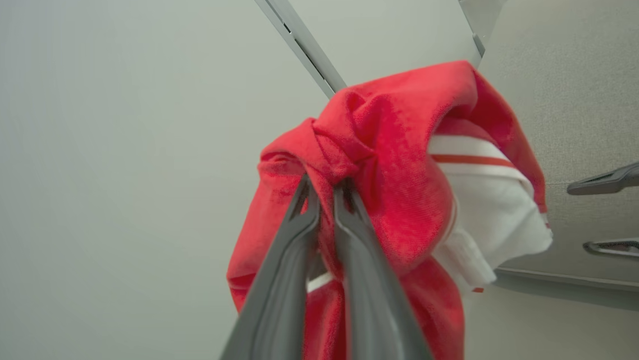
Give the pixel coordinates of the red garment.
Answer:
(385, 162)

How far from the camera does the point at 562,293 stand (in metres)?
0.585

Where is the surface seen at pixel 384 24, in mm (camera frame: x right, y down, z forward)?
(218, -520, 877)

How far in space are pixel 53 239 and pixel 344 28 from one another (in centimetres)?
79.9

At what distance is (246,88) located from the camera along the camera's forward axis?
0.575m

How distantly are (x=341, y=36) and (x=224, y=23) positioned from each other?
0.349 metres

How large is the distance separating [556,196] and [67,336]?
76.7cm

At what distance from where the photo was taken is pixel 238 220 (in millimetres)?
552

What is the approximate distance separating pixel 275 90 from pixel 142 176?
12.99 inches

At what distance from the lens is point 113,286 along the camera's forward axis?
417mm

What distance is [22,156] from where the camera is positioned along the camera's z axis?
1.144 ft

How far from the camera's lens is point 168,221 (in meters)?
0.471

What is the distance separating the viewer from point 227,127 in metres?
0.545

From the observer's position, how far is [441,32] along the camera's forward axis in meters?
1.109

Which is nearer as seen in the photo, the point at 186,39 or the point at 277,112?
the point at 186,39

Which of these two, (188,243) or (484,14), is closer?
(188,243)

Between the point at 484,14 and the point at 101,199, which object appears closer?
the point at 101,199

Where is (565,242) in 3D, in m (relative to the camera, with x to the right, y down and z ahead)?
(0.412, 0.106, 0.449)
